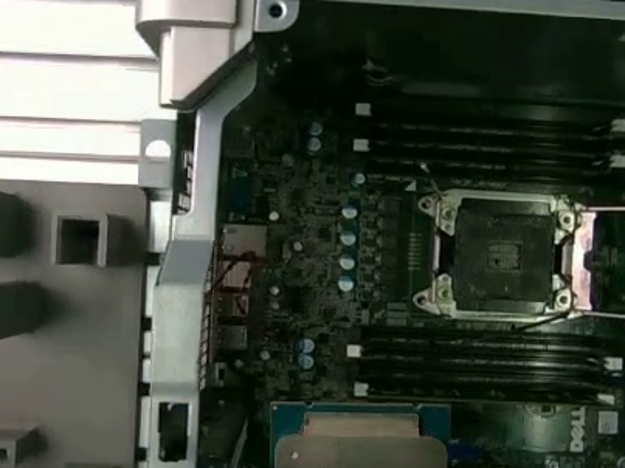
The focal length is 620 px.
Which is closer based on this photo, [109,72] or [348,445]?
[348,445]

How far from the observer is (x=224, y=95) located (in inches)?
8.85

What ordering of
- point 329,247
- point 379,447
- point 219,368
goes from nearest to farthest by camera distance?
point 379,447, point 219,368, point 329,247

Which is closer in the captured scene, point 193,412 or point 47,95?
point 193,412

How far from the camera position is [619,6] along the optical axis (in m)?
0.212

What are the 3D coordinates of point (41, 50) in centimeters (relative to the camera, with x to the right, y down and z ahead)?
(-16.6, -11.3, 38.0)

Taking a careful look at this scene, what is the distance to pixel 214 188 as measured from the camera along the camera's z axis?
8.80 inches

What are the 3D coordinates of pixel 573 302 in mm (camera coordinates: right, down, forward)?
(151, 40, 353)

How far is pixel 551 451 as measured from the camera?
0.355m

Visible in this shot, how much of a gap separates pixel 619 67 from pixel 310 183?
0.171 metres

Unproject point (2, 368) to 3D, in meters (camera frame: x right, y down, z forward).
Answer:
(-0.186, 0.080, 0.367)

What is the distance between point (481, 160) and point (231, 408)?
7.83 inches

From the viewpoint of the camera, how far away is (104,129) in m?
0.379

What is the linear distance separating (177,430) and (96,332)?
184mm

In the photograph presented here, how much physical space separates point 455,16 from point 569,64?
3.77 inches

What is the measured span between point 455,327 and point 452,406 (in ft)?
0.151

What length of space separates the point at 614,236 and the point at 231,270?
22.6 centimetres

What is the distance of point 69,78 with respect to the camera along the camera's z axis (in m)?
0.379

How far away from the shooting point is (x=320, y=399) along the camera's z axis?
13.96 inches

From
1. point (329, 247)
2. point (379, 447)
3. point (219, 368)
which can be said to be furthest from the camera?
point (329, 247)

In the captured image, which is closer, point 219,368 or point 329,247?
point 219,368

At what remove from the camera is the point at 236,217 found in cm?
35.2

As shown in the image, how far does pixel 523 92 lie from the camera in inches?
13.57
